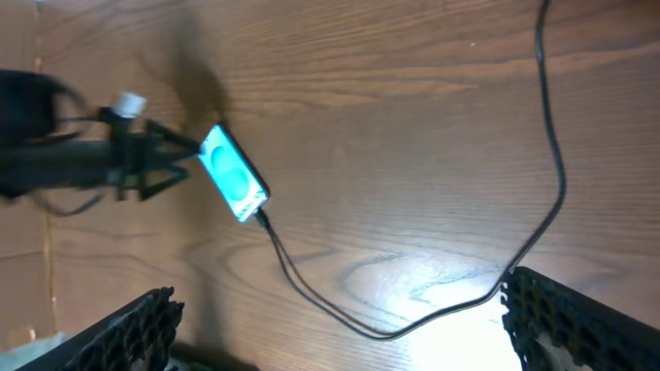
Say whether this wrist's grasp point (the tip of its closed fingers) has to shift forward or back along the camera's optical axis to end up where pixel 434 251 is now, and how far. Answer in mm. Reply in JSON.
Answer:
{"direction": "forward", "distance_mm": 274}

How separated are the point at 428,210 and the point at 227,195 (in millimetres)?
298

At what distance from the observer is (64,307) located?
0.799 m

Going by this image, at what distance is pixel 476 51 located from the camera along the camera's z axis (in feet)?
1.112

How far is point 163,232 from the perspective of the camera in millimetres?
598

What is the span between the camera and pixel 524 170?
32.4 centimetres

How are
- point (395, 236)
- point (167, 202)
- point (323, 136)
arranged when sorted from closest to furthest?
point (395, 236) < point (323, 136) < point (167, 202)

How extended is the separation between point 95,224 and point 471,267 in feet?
2.433

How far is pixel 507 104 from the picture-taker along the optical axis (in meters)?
0.328

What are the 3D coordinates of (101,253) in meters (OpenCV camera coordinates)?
(-0.477, 0.146, 0.703)

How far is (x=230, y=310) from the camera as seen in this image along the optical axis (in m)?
0.526

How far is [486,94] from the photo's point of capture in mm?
337

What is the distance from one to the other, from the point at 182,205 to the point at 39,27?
640mm

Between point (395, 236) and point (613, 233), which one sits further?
point (395, 236)

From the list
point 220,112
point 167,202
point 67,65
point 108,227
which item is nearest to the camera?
point 220,112

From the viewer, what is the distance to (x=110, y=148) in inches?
15.61

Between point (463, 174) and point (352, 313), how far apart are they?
218mm

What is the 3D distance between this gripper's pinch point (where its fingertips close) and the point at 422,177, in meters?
0.300

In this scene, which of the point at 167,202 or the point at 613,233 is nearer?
the point at 613,233

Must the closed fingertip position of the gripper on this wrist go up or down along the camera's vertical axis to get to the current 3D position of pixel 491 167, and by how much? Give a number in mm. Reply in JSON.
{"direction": "up", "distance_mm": 52}

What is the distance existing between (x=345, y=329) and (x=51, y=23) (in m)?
0.928

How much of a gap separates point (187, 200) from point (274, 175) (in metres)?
0.190

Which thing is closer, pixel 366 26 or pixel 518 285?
pixel 518 285

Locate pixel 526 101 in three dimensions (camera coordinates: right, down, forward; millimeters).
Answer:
(192, -80, 320)

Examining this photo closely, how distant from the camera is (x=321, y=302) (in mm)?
443

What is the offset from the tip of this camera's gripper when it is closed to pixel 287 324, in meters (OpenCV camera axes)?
(-0.056, 0.164, 0.378)

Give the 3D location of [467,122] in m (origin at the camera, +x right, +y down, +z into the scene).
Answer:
(0.146, -0.064, 0.347)
